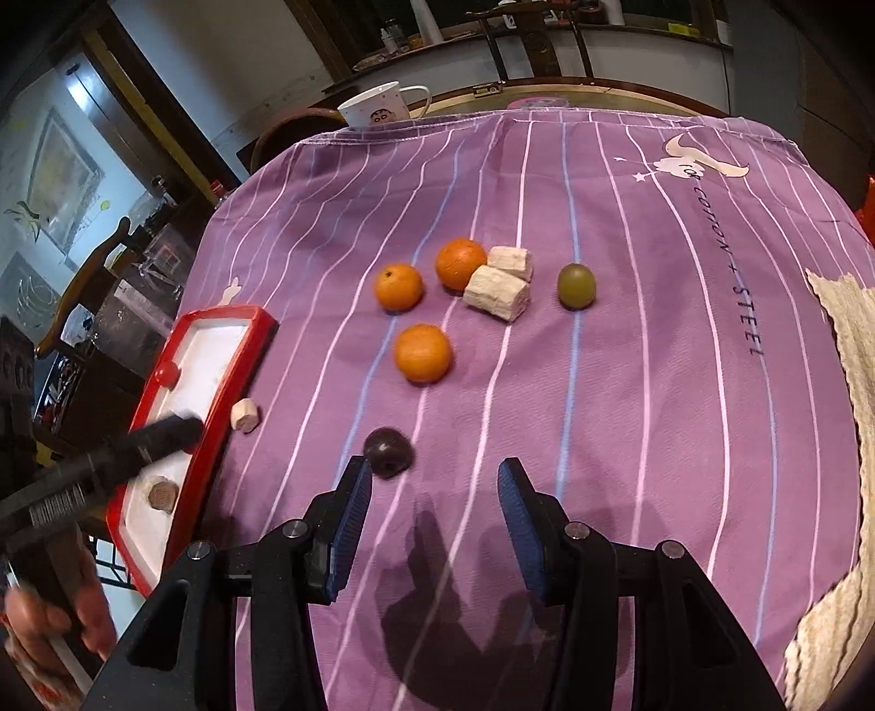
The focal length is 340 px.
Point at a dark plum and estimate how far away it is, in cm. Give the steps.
Pixel: (387, 452)
Endpoints: (376, 429), (400, 474)
Span in pixels = sqrt((400 - 376)^2 + (474 - 429)^2) = 51 px
True span ≈ 2.8 cm
Distance = focal length * true span / span in pixels = 340 * 2.8 / 51 = 18.7 cm
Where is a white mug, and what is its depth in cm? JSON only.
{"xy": [378, 106], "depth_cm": 35.7}
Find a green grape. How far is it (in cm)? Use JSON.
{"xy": [576, 286], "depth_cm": 17.8}
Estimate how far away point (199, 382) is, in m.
0.304
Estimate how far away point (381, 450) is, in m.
0.170
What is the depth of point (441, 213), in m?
0.286
